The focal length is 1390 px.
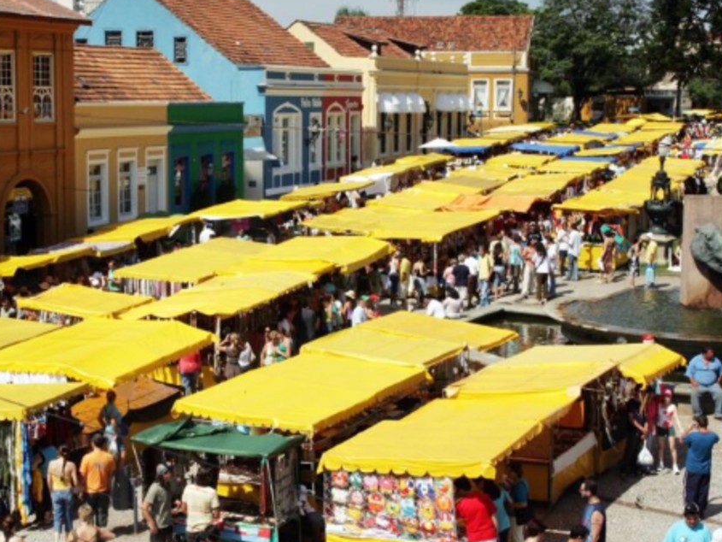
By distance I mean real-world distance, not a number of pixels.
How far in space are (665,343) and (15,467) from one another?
39.6 ft

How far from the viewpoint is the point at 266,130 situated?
49085 millimetres

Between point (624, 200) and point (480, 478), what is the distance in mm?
23517

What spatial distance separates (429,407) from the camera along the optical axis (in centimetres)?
1731

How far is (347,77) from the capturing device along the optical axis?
55.3 meters

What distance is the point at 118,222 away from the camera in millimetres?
37233

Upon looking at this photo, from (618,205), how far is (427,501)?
23.1 m

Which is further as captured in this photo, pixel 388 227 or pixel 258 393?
pixel 388 227

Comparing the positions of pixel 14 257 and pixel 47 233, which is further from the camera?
pixel 47 233

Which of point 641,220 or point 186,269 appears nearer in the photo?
point 186,269

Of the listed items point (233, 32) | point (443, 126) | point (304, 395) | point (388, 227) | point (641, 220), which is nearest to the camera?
point (304, 395)

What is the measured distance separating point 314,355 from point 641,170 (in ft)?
92.2

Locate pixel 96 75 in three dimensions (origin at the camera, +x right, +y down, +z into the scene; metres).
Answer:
(-7.21, -5.31, 37.80)

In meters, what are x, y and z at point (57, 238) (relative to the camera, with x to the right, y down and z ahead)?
(-7.52, -0.79, 34.40)

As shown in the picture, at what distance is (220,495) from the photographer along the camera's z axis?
1602 centimetres

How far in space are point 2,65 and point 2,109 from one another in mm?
1010

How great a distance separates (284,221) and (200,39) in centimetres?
1205

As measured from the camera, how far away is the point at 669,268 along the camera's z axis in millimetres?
35595

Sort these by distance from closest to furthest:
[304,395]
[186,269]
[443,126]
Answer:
[304,395]
[186,269]
[443,126]

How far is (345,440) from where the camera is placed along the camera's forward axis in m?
17.0

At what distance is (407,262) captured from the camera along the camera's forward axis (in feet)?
103

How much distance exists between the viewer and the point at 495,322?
99.1 ft

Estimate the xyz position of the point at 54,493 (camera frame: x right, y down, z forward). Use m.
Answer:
(-3.51, 2.55, 15.89)
